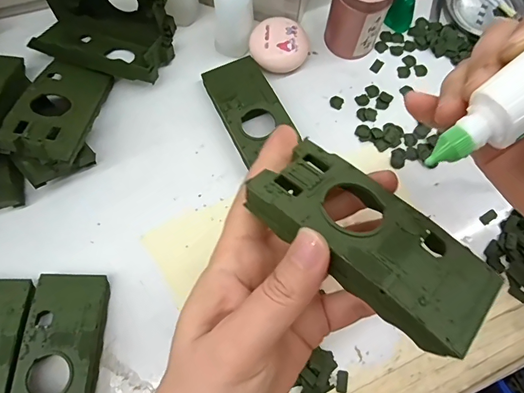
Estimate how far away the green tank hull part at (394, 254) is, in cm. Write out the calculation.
Edges: (262, 171), (474, 336)
True span ≈ 11.4 cm
Span in pixels = √((474 - 262)² + (336 - 171)²) = 269 px
Focal length ≈ 390 px
Distance from the camera = focal length · true span / span in pixels = 390 · 11.4 / 269 = 16.5 cm
